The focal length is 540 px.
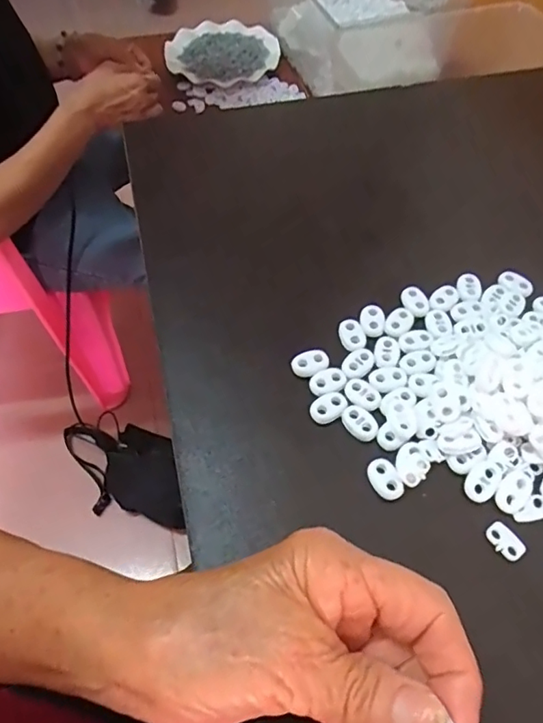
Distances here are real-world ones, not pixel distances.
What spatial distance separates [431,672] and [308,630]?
4.5 cm

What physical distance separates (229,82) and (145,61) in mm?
145

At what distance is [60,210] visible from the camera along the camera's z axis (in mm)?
898

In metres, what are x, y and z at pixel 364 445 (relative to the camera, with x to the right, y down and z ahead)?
(0.052, 0.047, 0.301)

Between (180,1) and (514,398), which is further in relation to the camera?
(180,1)

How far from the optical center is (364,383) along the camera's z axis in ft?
1.037

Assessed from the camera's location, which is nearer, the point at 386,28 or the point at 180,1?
the point at 386,28

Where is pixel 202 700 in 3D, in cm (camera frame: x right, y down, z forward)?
(-2.1, 10.5, 16.7)

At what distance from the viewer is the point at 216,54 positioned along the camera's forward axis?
88.4 centimetres

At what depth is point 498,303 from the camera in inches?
13.69

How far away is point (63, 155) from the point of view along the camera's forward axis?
68.7cm

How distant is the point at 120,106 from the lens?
2.326 feet

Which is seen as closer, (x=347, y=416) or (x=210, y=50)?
(x=347, y=416)

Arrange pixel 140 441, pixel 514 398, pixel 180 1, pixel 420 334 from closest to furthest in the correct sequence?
pixel 514 398 → pixel 420 334 → pixel 140 441 → pixel 180 1

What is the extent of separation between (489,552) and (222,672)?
161mm

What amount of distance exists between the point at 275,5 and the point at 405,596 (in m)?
1.080

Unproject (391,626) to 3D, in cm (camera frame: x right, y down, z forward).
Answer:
(4.0, 8.9, 18.2)

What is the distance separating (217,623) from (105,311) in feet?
3.041

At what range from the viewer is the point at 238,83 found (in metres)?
0.870

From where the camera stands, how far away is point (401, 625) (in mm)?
180

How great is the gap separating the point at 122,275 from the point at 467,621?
2.538 ft

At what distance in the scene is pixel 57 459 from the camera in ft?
3.806

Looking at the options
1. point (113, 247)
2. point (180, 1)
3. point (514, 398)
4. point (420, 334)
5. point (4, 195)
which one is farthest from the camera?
point (180, 1)
